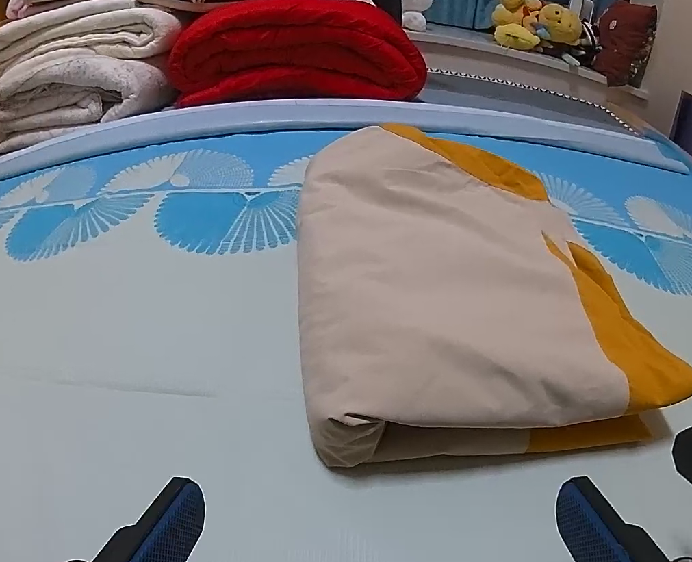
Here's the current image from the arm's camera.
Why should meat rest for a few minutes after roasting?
Resting helps the meat keep more of its juices when it is cut.

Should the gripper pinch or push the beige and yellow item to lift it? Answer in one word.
Pinch

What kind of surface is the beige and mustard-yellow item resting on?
A pale surface with blue shell patterns

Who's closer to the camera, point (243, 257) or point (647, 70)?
In the depth comparison of point (243, 257) and point (647, 70), the closer one is point (243, 257).

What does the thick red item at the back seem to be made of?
It seems to be made of soft, padded fabric.

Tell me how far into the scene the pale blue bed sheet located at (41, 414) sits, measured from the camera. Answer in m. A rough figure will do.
Seen from the camera, the pale blue bed sheet located at (41, 414) lies at a depth of 0.29m.

